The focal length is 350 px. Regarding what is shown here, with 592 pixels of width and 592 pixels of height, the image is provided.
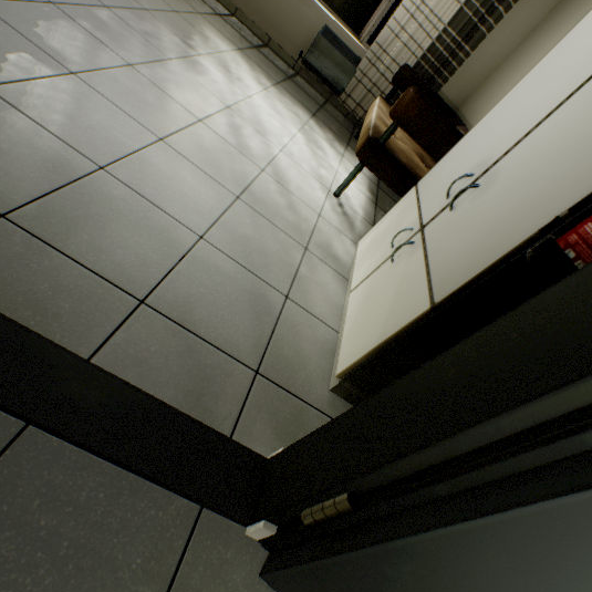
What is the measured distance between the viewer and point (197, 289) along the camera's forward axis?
1.50 m

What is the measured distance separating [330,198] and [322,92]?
269 centimetres

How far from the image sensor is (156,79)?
7.75 feet

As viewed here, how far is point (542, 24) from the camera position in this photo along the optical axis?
3.67m

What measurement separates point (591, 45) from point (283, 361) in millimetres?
1743

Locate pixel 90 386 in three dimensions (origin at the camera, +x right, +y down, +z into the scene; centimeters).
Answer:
(-57, 25, 103)

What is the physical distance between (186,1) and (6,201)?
3.63 meters

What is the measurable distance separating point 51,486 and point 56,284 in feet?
1.97

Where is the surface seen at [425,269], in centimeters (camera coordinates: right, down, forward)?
(52, -11, 137)

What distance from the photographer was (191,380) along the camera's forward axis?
1.25 meters

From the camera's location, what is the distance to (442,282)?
47.8 inches

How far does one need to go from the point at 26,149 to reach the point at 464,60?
4613 millimetres

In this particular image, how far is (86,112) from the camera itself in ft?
5.80

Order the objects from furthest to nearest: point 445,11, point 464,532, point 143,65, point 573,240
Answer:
point 445,11 > point 143,65 > point 573,240 > point 464,532

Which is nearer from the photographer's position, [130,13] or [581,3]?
[130,13]

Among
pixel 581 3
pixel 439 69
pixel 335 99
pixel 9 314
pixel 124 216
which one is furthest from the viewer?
pixel 335 99

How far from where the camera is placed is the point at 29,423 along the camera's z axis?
36.7 inches

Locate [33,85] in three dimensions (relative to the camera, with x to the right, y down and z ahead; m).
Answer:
(-1.17, -0.94, 1.67)

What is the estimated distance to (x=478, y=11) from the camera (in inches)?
149

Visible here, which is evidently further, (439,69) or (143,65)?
(439,69)

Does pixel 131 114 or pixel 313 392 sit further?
pixel 131 114

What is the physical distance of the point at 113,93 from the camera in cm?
199

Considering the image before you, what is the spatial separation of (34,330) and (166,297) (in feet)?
1.39
